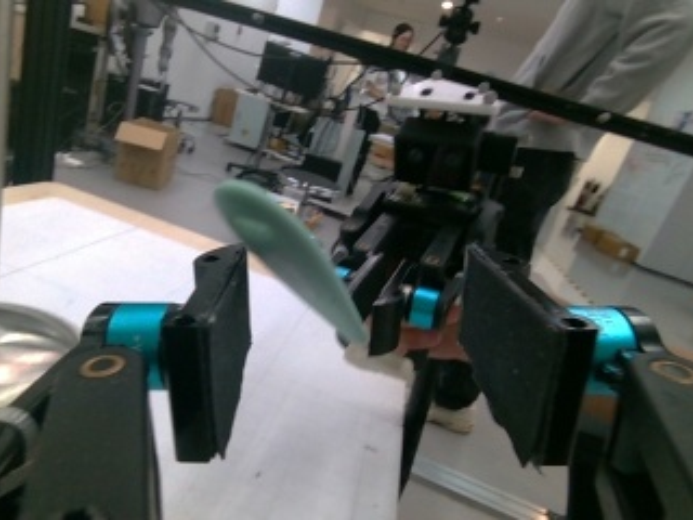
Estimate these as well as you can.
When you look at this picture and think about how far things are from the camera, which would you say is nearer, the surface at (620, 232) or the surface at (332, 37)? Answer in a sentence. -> The closer one is the surface at (332, 37).
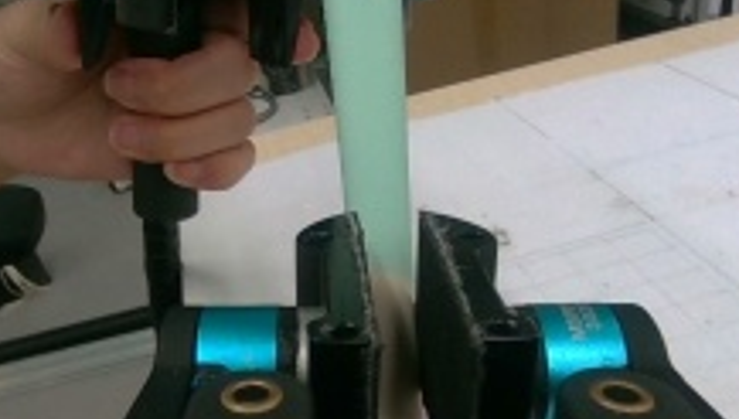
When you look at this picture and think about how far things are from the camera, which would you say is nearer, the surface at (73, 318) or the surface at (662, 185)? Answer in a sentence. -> The closer one is the surface at (662, 185).
